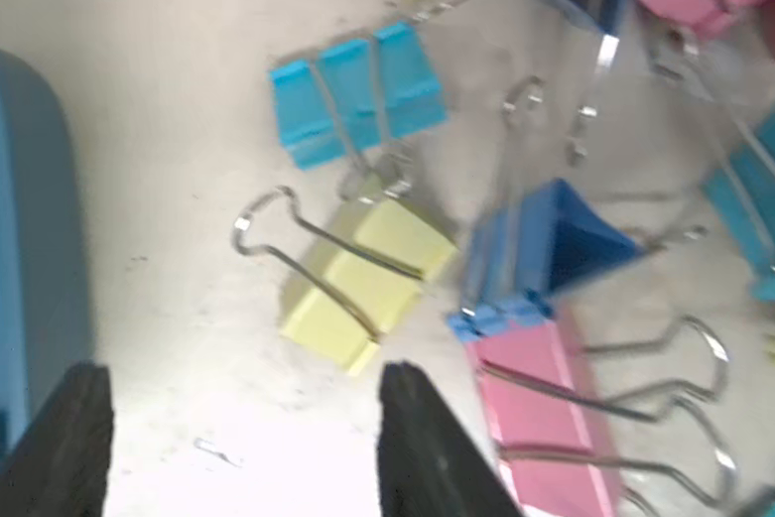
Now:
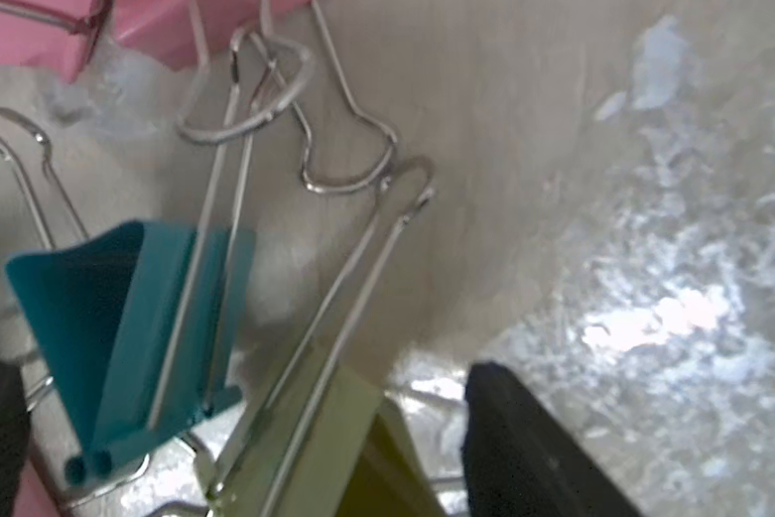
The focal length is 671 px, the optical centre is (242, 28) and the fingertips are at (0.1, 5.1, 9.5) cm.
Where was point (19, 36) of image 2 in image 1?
[695, 2]
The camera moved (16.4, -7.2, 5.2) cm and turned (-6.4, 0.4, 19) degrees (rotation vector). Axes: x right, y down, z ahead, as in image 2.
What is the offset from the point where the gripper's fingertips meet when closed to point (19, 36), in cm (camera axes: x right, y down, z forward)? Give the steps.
Match in image 1: (695, 2)
Lens distortion: small
With the camera's turn undone = (695, 2) rotated by (6.4, -0.4, -19) degrees = (652, -221)
Parallax in x = 652 - 19 = 633 px
Pixels from centre = 652 - 242 = 410 px
Depth = (focal length * move right - pixels from centre * move ahead) / parallax = (671 * 16.4 - 410 * 5.2) / 633 = (11004.4 - 2132) / 633 = 8872.4 / 633 = 14.0 cm
Right of the camera = (x - centre x) * depth / focal length = (19 - 242) * 14.0 / 671 = -4.7 cm
Down from the camera = (y - centre y) * depth / focal length = (36 - 28) * 14.0 / 671 = 0.2 cm
From the fingertips = (right, down, depth) - fingertips = (-4.7, 0.2, 14.0) - (0.1, 5.1, 9.5) = (-4.8, -4.9, 4.5) cm
Between the fingers? no
